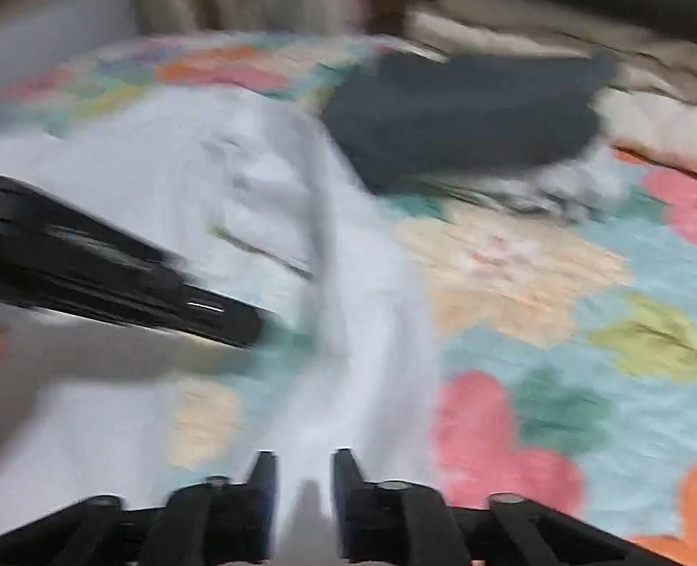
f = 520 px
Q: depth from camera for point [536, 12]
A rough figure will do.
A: It's 16 inches away.
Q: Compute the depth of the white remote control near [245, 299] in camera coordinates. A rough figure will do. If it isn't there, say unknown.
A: unknown
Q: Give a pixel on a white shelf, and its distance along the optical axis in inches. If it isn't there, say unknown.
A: unknown
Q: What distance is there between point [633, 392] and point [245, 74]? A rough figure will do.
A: It comes to 22 inches.
